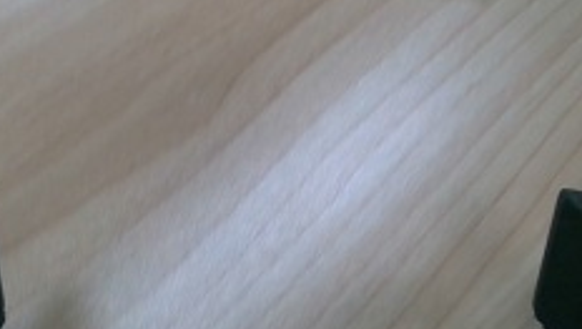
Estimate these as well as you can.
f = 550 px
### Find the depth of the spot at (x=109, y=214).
11.5 cm

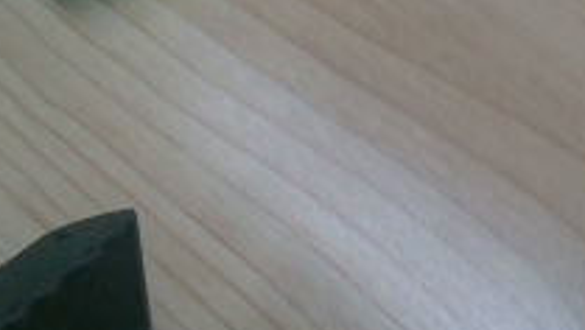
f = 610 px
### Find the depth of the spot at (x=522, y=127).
12.5 cm

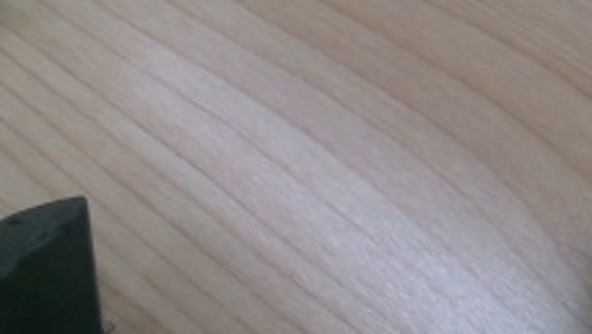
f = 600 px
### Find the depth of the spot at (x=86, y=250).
8.2 cm

